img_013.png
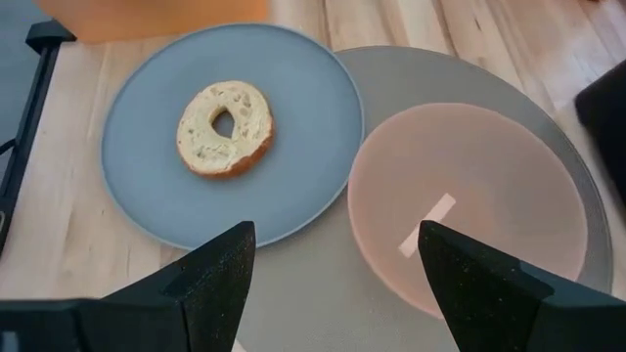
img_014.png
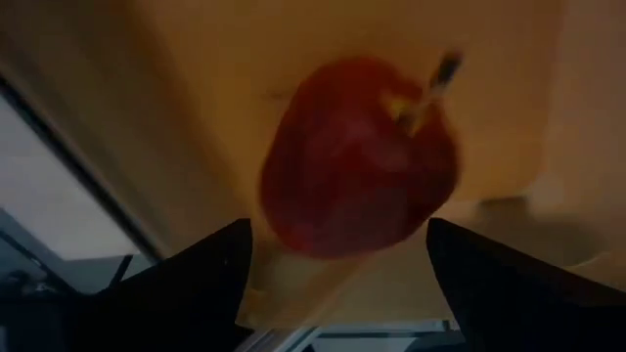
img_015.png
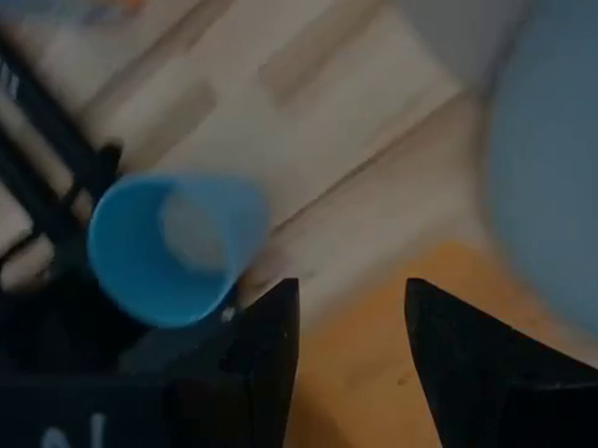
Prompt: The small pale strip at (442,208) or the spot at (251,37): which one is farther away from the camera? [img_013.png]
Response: spot at (251,37)

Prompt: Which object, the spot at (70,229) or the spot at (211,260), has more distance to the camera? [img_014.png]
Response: spot at (70,229)

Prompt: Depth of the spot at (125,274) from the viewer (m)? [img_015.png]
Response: 0.263

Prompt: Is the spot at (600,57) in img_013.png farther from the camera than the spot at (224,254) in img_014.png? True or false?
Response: true

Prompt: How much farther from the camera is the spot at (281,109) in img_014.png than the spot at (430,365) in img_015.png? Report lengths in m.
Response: 0.088

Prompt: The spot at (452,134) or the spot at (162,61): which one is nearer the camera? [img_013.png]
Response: spot at (452,134)

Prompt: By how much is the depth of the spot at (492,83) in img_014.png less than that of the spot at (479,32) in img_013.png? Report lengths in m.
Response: 0.242

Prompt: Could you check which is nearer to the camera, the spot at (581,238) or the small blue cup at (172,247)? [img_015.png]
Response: spot at (581,238)

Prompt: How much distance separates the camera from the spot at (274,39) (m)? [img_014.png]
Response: 0.149

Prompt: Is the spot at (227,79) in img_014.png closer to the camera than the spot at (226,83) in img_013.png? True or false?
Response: true

